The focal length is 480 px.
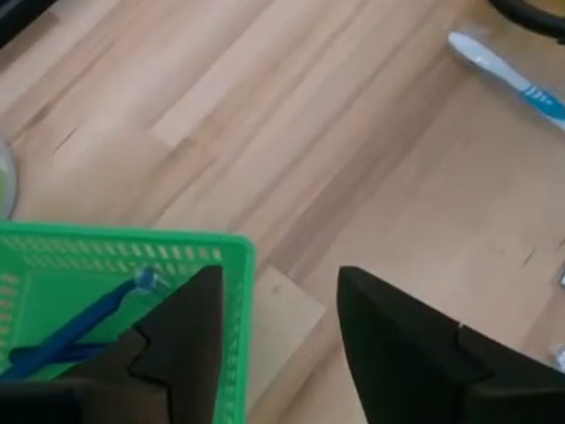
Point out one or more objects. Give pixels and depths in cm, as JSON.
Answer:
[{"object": "blue toothbrush", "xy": [81, 330], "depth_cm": 24.1}, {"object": "green tray", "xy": [81, 254], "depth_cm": 24.5}]

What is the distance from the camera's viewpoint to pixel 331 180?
0.30 meters

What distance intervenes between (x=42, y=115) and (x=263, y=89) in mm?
149

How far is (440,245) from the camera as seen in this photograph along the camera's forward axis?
0.944 feet

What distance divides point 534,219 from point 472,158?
0.05m

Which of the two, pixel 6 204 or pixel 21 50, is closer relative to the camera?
pixel 6 204

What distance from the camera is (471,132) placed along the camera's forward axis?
0.31 m

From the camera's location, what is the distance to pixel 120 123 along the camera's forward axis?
30.5 centimetres

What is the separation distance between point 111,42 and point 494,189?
0.891 feet

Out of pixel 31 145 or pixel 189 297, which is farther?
pixel 31 145

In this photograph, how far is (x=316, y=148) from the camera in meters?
0.30

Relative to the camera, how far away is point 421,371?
0.07 meters

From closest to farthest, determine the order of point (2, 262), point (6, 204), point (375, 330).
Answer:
point (375, 330) < point (2, 262) < point (6, 204)

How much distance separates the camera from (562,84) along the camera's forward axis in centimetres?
32.7

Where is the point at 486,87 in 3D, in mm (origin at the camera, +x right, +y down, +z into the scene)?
(132, -81, 324)

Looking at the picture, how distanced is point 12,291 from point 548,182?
32.1cm

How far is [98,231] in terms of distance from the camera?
225mm

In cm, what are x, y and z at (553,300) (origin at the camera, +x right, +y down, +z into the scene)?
(15.1, 4.9, 28.1)
